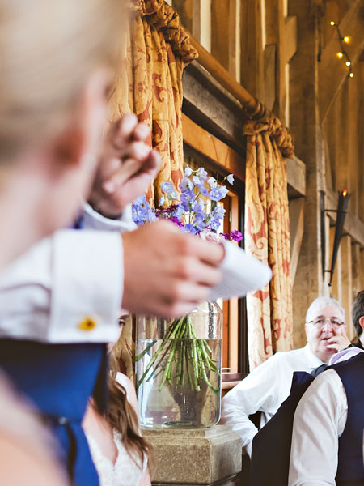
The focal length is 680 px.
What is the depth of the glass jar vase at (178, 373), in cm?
200.6
